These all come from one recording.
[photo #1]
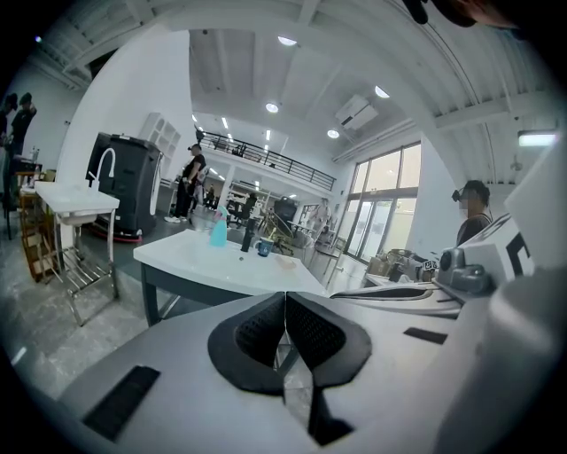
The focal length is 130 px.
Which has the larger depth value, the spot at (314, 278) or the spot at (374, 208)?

the spot at (374, 208)

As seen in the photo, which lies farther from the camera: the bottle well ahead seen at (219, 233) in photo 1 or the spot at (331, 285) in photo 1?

the spot at (331, 285) in photo 1

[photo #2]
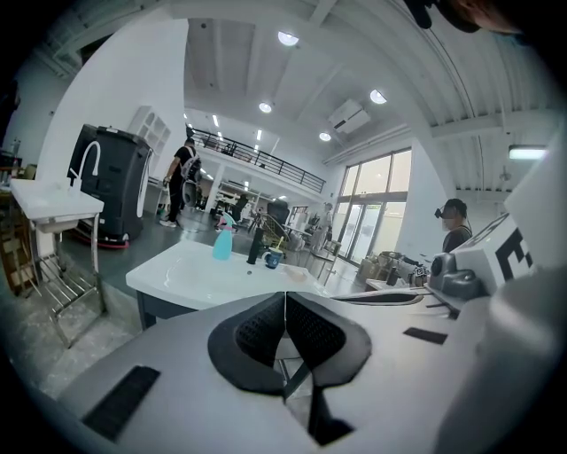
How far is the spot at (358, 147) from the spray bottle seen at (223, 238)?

6.17 metres

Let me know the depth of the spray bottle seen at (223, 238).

0.55 metres

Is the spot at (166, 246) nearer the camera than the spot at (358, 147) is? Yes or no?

yes

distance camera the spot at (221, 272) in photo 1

0.40 metres

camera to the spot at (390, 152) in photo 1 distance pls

3.93 metres

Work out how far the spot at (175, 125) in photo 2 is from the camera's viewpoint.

2.24 metres

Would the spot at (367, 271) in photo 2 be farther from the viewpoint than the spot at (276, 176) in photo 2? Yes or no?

no

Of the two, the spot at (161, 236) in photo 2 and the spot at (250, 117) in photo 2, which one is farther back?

the spot at (250, 117) in photo 2

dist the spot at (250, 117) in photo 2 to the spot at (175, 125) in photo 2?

3.91 metres

